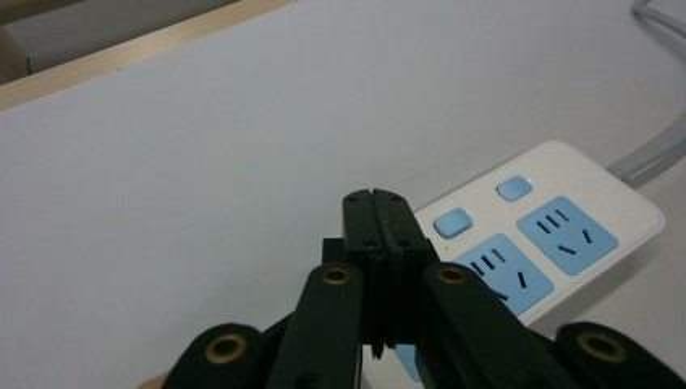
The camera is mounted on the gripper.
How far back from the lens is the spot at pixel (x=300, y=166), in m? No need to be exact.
0.25
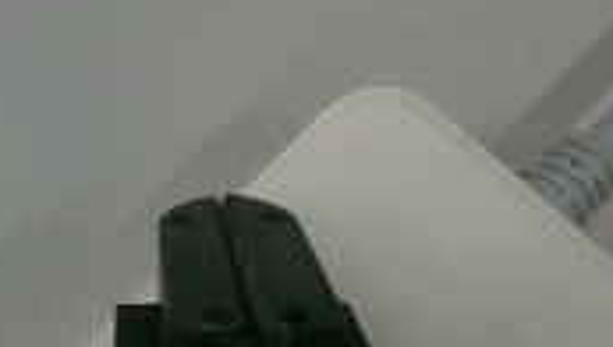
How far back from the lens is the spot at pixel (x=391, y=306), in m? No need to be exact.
0.12
